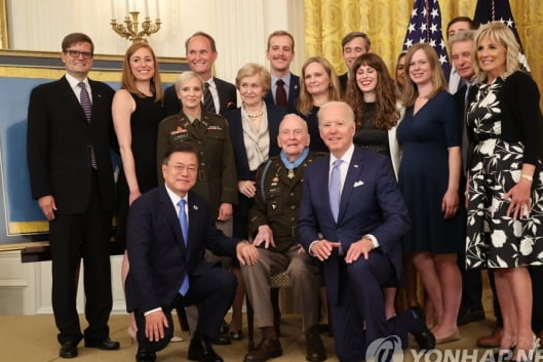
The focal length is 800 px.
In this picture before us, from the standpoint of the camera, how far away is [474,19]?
5088 millimetres

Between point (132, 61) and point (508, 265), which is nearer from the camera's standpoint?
point (508, 265)

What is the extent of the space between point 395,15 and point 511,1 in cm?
78

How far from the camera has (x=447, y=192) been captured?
13.7ft

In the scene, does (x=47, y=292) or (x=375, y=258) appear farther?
(x=47, y=292)

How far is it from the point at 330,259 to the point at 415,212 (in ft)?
2.27

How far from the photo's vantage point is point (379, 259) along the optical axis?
3.71 m

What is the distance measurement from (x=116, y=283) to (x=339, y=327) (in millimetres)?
2556

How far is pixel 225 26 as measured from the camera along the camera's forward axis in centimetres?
579

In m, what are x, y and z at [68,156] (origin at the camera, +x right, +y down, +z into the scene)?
(-1.09, -0.13, 4.29)

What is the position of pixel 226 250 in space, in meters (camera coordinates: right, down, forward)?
(-0.23, 0.36, 4.14)

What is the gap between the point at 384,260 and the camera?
12.3ft

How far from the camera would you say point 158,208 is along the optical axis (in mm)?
4013

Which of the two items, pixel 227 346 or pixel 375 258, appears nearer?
pixel 375 258

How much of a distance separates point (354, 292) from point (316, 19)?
2.51m

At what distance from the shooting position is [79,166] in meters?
4.28

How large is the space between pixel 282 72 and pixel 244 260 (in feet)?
4.50

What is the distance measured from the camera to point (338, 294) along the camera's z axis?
3.84 meters

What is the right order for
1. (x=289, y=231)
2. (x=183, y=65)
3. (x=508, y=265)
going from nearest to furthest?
(x=508, y=265) < (x=289, y=231) < (x=183, y=65)

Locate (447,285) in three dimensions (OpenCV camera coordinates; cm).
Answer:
(93, 55, 419)

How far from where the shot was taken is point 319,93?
453cm

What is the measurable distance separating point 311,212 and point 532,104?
1160 mm

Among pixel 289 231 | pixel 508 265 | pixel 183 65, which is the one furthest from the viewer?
pixel 183 65
